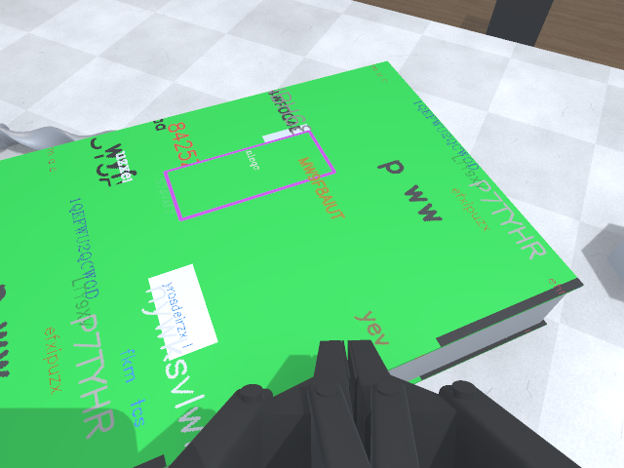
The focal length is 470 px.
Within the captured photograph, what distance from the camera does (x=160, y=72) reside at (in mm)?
265

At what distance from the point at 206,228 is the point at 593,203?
0.170 metres

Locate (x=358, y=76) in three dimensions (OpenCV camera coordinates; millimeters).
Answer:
(21, -72, 215)

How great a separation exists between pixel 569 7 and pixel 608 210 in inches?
67.52

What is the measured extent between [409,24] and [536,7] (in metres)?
1.180

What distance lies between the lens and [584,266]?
0.626 feet

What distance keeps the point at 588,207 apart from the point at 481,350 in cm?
9.2

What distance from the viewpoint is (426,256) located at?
15.7cm

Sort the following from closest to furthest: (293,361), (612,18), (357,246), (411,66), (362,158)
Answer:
1. (293,361)
2. (357,246)
3. (362,158)
4. (411,66)
5. (612,18)

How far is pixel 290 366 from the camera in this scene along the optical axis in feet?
0.442

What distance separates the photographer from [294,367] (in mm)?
135

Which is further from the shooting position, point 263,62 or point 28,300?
point 263,62

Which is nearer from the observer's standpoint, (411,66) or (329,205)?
(329,205)

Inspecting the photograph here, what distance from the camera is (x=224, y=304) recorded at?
14.6 cm

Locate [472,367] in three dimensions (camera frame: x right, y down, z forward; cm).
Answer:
(5.7, 4.7, 16.6)

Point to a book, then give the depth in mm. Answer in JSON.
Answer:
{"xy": [247, 264], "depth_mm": 155}

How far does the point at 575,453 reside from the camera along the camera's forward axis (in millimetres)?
149

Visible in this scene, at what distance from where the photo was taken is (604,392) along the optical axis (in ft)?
0.528
